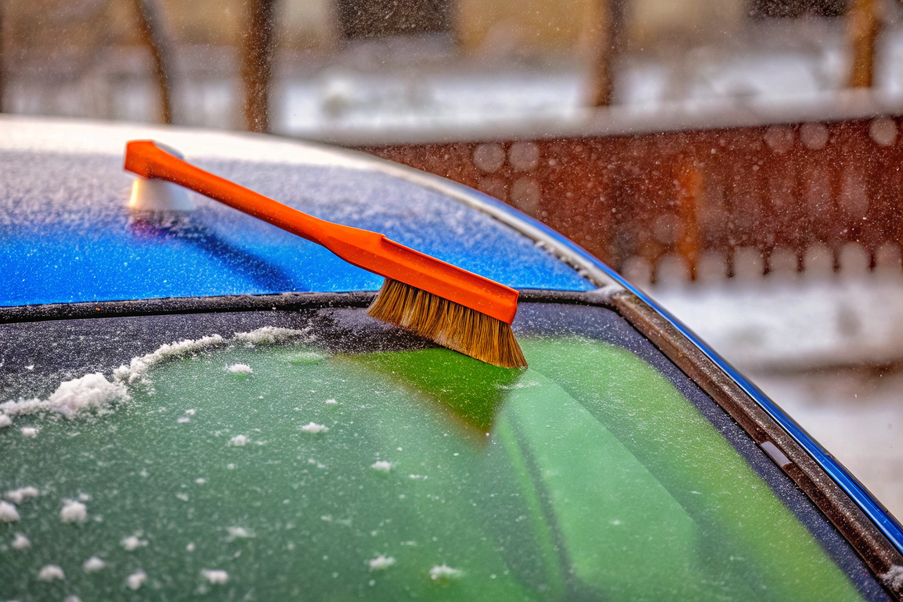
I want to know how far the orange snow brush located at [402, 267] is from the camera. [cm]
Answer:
109.2 cm
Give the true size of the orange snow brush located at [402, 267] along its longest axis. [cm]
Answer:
45.9 cm
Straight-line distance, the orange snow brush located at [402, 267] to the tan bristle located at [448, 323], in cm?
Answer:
8.0 cm
